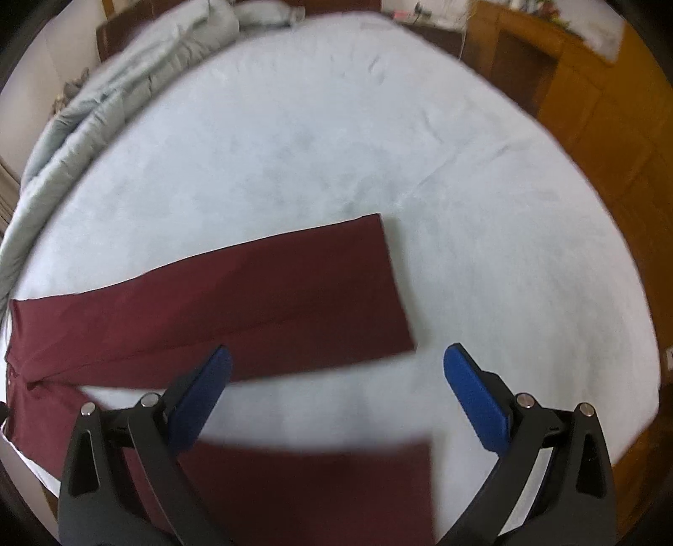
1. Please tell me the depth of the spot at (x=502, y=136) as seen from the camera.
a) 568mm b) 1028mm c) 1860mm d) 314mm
d
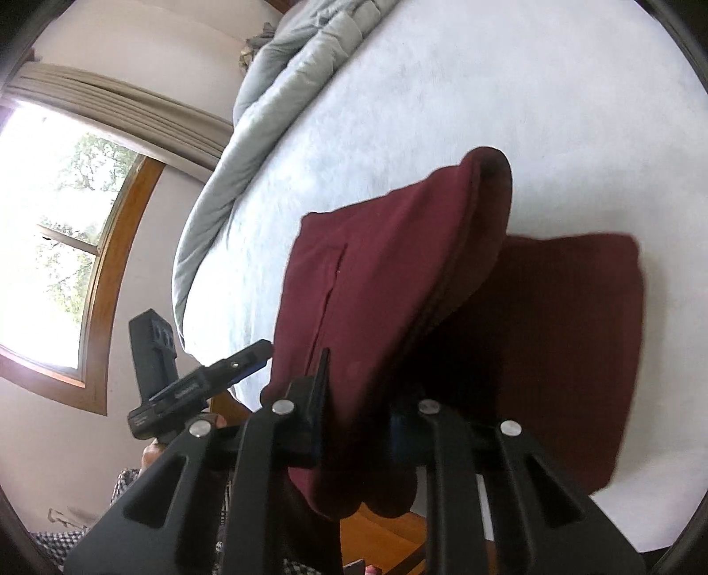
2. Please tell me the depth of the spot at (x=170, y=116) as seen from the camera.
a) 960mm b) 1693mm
a
